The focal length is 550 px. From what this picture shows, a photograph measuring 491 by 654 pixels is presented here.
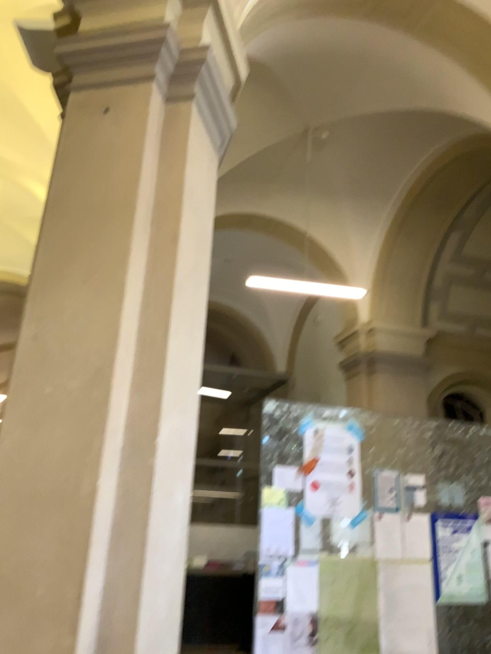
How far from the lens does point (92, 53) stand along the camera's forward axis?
3.29 metres

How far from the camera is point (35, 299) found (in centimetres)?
281

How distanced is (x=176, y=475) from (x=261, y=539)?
110 cm

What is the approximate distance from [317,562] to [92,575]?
1777 millimetres

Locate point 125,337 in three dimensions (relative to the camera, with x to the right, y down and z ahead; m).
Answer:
(-0.61, 0.06, 2.77)

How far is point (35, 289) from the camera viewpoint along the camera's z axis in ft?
9.32

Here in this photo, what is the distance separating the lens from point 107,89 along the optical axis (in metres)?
3.27

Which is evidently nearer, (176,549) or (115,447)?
(115,447)

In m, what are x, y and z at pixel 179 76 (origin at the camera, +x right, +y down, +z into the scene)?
(-0.41, -1.53, 3.37)

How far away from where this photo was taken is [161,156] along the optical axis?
3.17m

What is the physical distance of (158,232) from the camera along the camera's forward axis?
119 inches

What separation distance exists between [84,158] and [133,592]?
2.28 metres

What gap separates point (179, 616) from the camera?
109 inches

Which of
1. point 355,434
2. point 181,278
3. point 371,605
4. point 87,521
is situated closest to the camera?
point 87,521

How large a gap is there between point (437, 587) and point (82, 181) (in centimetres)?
352

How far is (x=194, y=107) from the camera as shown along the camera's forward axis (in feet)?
11.3

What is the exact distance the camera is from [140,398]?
8.96 feet

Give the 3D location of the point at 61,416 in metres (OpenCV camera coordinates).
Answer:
(-0.86, 0.43, 2.56)

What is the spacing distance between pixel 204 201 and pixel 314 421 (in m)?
1.71

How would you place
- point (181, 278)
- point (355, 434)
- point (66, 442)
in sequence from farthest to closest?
point (355, 434), point (181, 278), point (66, 442)

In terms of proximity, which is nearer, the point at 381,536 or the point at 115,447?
the point at 115,447

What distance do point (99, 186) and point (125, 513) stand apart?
172 cm

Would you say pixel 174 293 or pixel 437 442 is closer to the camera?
pixel 174 293
